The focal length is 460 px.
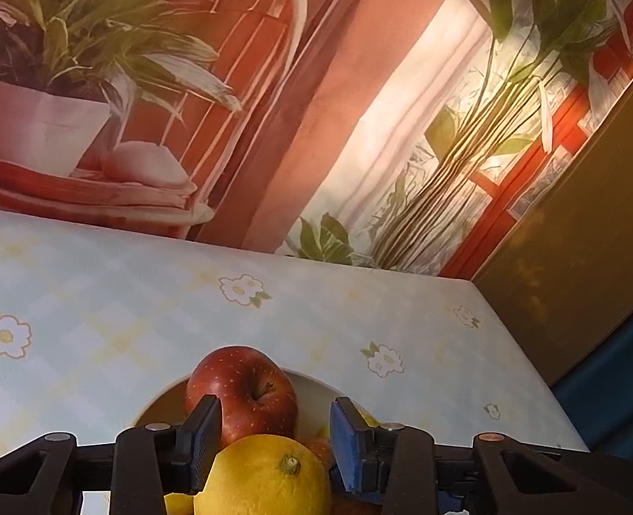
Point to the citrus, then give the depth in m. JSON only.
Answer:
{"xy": [264, 487], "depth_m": 0.140}

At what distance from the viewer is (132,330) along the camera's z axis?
280 mm

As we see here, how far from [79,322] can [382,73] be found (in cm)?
37.7

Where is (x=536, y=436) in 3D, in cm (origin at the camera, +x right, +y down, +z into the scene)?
(24.7, 18.8, 43.4)

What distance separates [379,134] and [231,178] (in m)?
0.178

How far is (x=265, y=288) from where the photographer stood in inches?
15.33

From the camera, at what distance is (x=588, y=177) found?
660 millimetres

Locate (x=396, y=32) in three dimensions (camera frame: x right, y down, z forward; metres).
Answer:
(0.085, -0.229, 0.421)

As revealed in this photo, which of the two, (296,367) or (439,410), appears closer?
(296,367)

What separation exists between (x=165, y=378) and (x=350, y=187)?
36.1 centimetres

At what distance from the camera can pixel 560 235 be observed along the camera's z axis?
2.352ft

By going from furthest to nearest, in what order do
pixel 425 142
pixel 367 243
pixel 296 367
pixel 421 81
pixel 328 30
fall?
pixel 367 243 > pixel 425 142 > pixel 421 81 > pixel 328 30 > pixel 296 367

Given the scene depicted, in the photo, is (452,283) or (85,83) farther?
(452,283)

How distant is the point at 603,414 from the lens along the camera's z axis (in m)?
0.708

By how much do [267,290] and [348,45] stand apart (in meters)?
0.250

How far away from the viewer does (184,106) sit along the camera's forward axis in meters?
0.396

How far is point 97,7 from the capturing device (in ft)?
0.983

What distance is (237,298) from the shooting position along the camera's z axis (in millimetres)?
361
